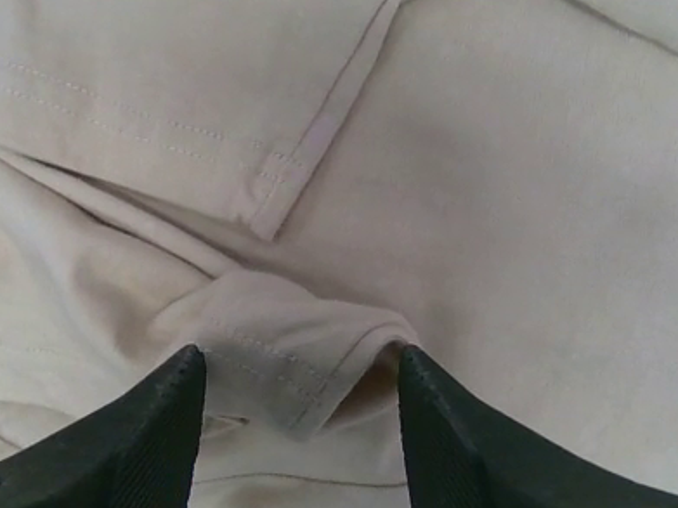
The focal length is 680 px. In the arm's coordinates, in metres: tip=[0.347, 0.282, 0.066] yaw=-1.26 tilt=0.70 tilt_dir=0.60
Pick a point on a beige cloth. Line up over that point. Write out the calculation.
Beige cloth: pixel (604, 222)
Going straight down, the gripper lands at: (320, 333)
Error right in the image ≈ 0.068 m
Error up in the image ≈ 0.026 m
Image right, in the arm's axes = (cos(yaw), sin(yaw)) = (cos(-1.26), sin(-1.26)) = (0.306, -0.952)
Image up, in the arm's axes = (-sin(yaw), cos(yaw)) = (0.952, 0.306)
Move = error right × image right + error up × image up = 0.068 × (0.306, -0.952) + 0.026 × (0.952, 0.306) = (0.046, -0.057) m
New position = tip + move = (0.347, 0.282) + (0.046, -0.057) = (0.393, 0.225) m
Distance to move = √(0.046² + (-0.057)²) = 0.073 m
Lined up already (within 0.02 m)? 0.073 ≥ 0.02, so no
